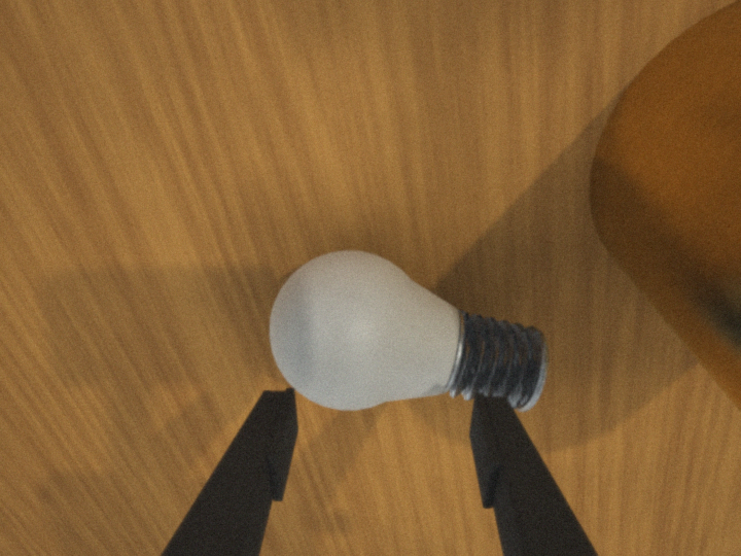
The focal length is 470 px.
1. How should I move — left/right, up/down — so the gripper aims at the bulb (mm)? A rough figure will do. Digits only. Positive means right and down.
+2, -11
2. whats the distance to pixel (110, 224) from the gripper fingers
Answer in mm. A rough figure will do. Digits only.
108
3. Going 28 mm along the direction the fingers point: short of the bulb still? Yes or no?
No.
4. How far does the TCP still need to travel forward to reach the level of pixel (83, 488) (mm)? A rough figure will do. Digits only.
58
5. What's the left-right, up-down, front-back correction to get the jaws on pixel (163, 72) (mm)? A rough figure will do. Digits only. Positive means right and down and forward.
-62, -70, +54
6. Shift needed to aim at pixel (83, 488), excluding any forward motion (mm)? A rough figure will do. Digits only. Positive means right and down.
-139, +109
